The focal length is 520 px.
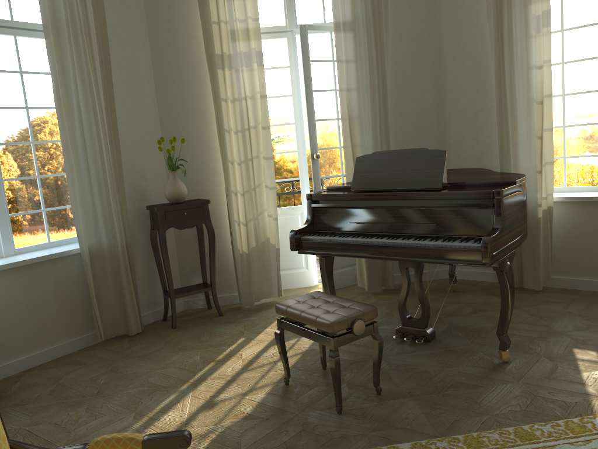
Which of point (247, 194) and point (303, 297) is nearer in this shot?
point (303, 297)

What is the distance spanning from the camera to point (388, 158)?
3727mm

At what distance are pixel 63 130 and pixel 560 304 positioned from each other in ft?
14.2

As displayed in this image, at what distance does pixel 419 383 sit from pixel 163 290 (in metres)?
2.65

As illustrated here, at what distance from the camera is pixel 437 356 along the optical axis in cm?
360

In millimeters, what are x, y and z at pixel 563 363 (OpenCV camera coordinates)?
(1691, 891, 3314)

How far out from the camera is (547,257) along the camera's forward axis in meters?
4.69

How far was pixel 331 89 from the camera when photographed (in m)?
5.29

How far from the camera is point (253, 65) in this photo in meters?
4.92

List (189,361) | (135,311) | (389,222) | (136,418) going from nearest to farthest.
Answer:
1. (136,418)
2. (389,222)
3. (189,361)
4. (135,311)

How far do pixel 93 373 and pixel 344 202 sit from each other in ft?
7.45

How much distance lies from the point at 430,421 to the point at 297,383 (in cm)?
93

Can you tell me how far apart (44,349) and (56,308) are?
338 millimetres

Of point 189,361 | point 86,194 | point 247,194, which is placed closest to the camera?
point 189,361

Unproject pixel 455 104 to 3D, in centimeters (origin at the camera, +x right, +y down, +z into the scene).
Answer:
(157, -120, 517)

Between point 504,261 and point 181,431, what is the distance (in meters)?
2.39

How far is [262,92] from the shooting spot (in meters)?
4.90

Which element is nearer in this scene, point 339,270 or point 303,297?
point 303,297

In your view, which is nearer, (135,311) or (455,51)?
(135,311)

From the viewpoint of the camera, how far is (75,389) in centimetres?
363

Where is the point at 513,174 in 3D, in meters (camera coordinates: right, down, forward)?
(1.55, -0.36, 3.75)

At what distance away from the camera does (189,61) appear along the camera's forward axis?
4.96m

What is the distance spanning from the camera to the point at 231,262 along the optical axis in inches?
207
